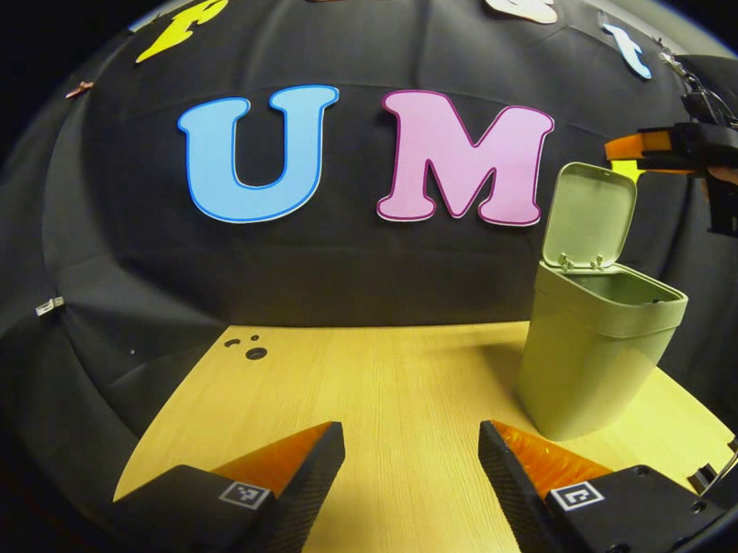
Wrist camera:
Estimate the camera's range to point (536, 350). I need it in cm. Its depth is about 41.2 cm.
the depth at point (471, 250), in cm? 59.9 cm.
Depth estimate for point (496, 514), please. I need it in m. The depth is 0.227 m.
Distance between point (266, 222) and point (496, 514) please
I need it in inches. Around 27.0 in.
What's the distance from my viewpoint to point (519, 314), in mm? The camera is 691 mm from point (519, 314).
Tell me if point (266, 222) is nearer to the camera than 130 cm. yes
